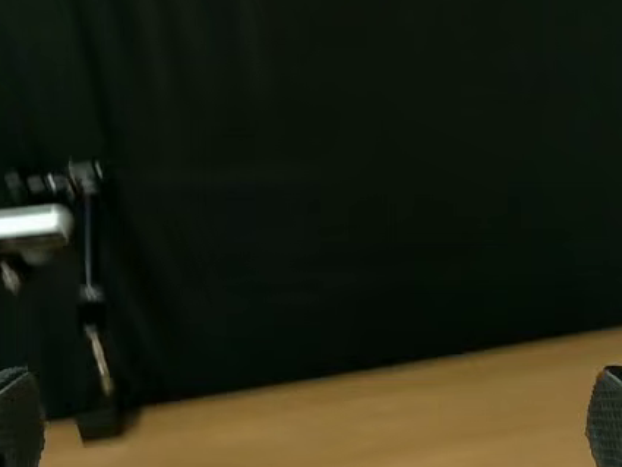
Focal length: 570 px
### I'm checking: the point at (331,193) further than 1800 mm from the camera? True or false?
False

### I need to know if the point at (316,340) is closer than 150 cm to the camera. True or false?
True

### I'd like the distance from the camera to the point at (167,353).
The camera is 77.5 cm from the point at (167,353).

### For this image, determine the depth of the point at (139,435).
Its depth is about 64.2 cm.

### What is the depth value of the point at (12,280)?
The camera is 57.0 cm from the point at (12,280).

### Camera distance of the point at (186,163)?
Roughly 69.6 cm from the viewpoint.

